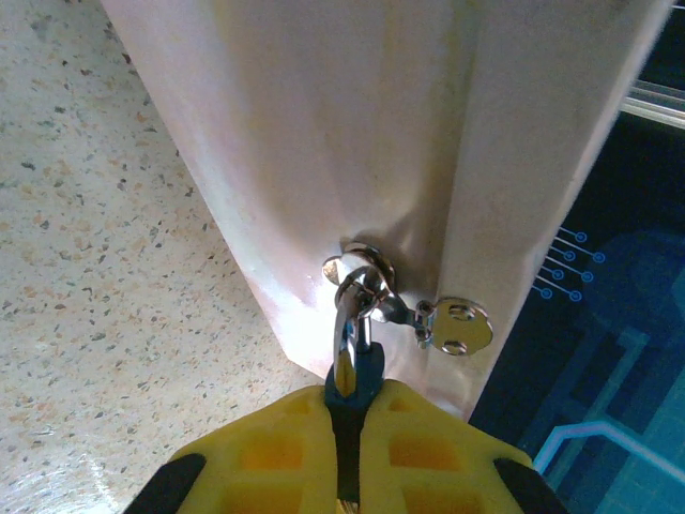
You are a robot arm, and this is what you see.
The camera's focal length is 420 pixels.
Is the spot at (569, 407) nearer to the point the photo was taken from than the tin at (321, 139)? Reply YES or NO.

NO

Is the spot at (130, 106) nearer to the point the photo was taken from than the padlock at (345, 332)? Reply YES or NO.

NO

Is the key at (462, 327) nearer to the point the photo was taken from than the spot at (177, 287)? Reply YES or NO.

YES

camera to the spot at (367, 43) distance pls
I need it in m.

0.062 m

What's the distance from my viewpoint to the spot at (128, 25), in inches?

3.7 in

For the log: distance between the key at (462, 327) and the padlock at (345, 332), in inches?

1.0 in

